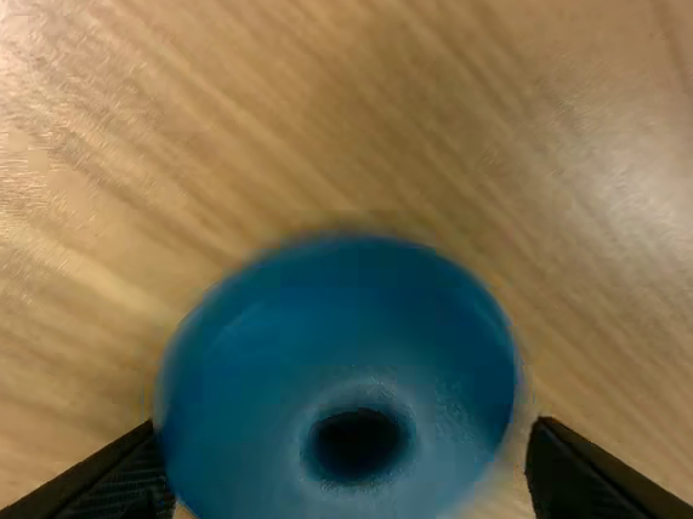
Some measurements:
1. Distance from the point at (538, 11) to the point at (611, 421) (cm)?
~10.9 cm
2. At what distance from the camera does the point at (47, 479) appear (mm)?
~91 mm
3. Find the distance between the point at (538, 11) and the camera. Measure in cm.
~8.6 cm
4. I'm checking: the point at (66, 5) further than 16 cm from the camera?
no
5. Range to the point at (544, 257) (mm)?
~105 mm
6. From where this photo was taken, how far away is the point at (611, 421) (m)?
~0.130 m
